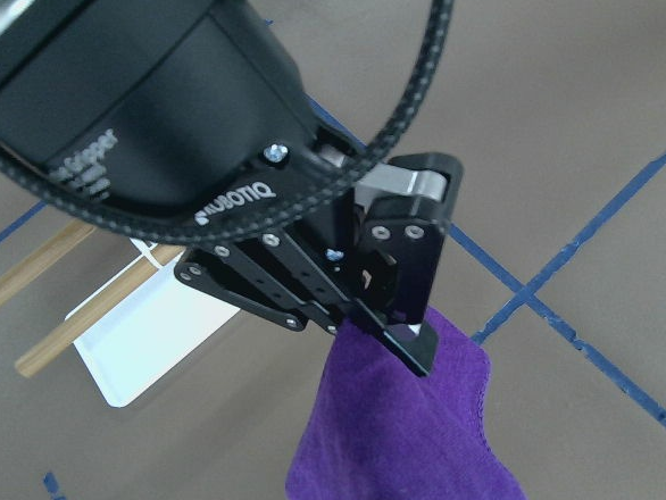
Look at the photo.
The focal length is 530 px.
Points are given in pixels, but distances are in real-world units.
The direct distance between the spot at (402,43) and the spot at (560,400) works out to 37 centimeters.
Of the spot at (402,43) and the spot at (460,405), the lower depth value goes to the spot at (460,405).
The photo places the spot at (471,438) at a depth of 18 centimeters.
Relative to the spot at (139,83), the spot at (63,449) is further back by 35 centimeters.
